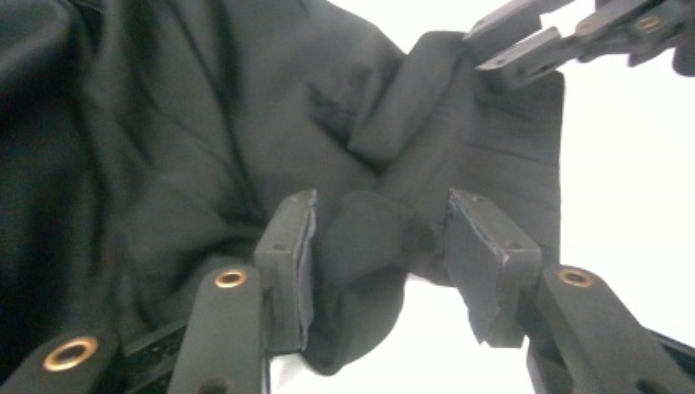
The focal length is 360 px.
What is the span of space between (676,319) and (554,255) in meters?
0.060

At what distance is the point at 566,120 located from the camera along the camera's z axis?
0.211 metres

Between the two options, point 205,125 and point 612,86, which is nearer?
point 205,125

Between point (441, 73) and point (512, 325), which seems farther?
point (441, 73)

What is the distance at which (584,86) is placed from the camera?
231mm

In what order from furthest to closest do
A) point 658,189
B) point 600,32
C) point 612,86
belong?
1. point 612,86
2. point 658,189
3. point 600,32

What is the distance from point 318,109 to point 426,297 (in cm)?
10.2

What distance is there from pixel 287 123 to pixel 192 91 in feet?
0.139

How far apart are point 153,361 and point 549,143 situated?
210mm

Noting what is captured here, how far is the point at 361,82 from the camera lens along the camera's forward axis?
0.190 meters

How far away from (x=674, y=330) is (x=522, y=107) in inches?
5.05

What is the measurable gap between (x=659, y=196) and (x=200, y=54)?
251 millimetres

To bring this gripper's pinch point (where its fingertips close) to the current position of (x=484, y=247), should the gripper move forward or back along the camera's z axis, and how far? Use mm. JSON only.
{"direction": "back", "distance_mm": 34}

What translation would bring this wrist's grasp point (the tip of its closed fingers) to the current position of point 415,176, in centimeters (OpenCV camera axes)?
(2.3, -1.7, 5.7)

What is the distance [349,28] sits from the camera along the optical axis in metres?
0.210

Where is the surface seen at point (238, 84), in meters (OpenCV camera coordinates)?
(-0.052, -0.053, 0.168)

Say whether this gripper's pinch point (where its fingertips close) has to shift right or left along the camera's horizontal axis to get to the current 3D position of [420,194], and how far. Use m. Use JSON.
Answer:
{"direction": "right", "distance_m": 0.024}

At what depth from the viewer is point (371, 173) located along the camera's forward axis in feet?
0.553

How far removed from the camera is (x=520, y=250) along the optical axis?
0.071 m

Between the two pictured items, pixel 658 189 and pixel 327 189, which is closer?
pixel 327 189

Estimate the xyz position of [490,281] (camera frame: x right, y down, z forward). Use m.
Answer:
(0.030, 0.018, 0.074)

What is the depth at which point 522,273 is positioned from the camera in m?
0.071

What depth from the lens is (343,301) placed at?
0.349ft

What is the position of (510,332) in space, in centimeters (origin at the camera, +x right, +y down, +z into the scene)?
(3.3, 2.7, 7.1)

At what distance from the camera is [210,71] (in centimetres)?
16.1

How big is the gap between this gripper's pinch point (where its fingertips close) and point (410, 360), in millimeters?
57

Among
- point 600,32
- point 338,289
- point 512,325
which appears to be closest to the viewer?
point 512,325
